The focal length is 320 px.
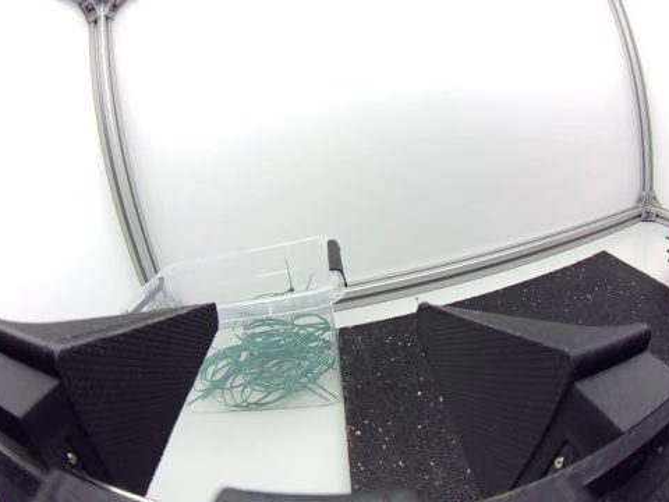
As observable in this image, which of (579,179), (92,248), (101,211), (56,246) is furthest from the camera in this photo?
(579,179)

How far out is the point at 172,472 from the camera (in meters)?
0.274

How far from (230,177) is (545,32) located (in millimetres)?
782

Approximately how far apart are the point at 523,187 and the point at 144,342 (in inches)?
28.12

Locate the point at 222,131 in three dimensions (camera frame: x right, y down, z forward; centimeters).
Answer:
(-20.7, -21.9, 52.9)

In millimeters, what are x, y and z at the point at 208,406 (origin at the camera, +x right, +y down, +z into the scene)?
(-174, 224, 385)

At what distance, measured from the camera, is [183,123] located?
1.699ft

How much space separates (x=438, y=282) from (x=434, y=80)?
15.39 inches

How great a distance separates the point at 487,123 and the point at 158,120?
65.6 centimetres

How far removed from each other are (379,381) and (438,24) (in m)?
0.629

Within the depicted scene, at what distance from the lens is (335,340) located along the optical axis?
33.4 centimetres

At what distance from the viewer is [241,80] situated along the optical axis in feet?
1.636

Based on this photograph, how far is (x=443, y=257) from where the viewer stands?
0.630 m

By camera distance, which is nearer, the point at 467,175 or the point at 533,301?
the point at 533,301

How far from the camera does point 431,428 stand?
11.48 inches

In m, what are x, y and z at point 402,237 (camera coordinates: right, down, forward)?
(0.133, -0.025, 0.612)

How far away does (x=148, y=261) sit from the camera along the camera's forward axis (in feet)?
1.860

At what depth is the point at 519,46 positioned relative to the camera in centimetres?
48.9

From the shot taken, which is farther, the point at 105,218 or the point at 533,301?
the point at 105,218

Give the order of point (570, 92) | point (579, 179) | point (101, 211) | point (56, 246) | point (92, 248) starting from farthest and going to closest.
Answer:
1. point (579, 179)
2. point (570, 92)
3. point (101, 211)
4. point (92, 248)
5. point (56, 246)

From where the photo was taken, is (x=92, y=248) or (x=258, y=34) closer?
(x=92, y=248)

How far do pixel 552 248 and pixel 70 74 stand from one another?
1.058 meters

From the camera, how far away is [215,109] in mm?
514
